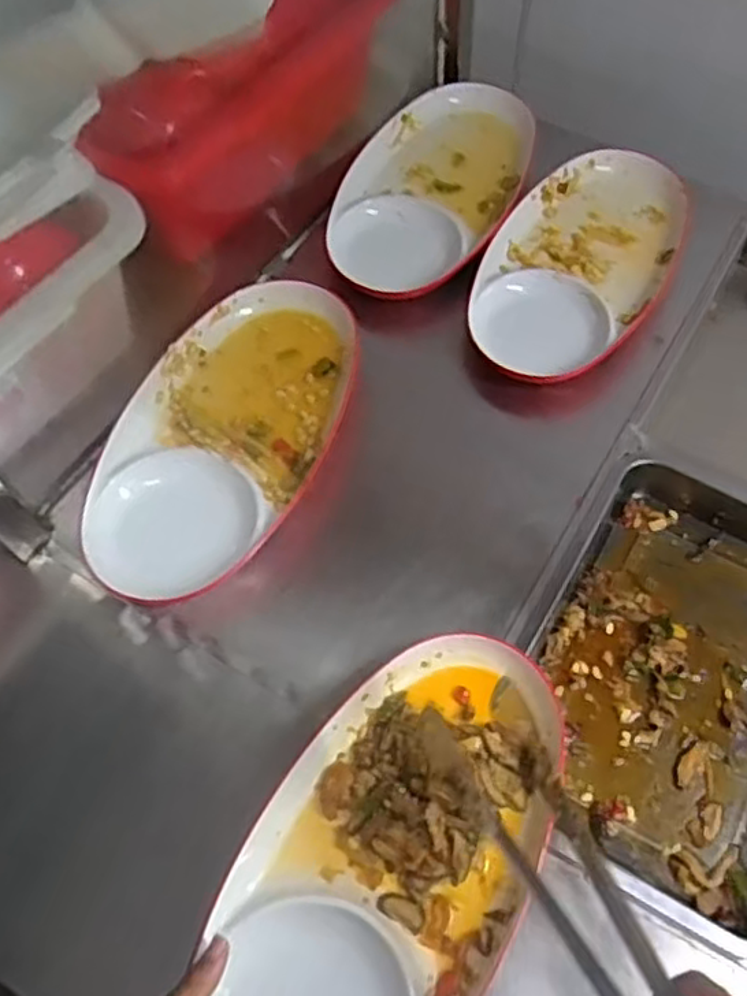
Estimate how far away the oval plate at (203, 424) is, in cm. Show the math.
Edge pixels: (323, 288), (118, 598)
True size ≈ 33.2 cm
Size in pixels = √((323 − 118)² + (598 − 288)²) = 372 px
Focal length ≈ 810 px
Depth = focal length × true size ÷ size in pixels = 810 × 33.2 ÷ 372 = 72.3 cm
